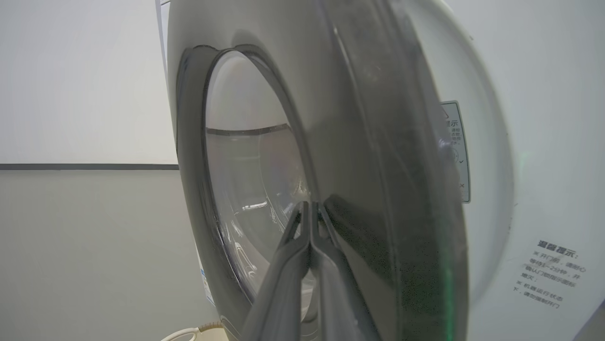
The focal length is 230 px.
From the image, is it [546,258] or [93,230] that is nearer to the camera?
[546,258]

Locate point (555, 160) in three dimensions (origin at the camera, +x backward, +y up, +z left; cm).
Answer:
(-12.3, 0.5, -14.1)

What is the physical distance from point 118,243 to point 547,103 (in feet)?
3.60

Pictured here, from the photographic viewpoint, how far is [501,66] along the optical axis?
12.9cm

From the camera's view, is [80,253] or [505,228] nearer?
[505,228]

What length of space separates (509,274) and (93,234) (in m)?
1.17

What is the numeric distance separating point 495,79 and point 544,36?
29 mm

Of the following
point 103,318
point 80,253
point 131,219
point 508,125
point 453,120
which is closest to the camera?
point 508,125

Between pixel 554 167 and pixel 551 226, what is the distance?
0.117 ft

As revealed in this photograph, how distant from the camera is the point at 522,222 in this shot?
13.9 centimetres

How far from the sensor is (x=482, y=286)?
6.43 inches

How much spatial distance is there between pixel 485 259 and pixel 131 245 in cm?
100.7

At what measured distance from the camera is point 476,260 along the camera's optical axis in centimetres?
16.7

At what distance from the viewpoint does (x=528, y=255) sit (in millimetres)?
140

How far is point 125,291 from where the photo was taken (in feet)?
2.08

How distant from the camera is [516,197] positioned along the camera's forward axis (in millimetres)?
139

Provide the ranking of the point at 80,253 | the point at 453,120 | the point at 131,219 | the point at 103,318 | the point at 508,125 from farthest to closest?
the point at 131,219 → the point at 80,253 → the point at 103,318 → the point at 453,120 → the point at 508,125

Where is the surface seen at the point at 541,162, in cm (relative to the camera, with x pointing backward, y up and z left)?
(-12.7, 0.4, -13.7)

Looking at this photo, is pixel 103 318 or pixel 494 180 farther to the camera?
pixel 103 318

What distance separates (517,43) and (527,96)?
0.03 meters

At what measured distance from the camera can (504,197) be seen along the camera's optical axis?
0.470 feet

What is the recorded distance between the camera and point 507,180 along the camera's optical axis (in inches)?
5.51

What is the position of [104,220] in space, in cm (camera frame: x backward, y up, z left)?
(-92.5, -21.1, 82.0)
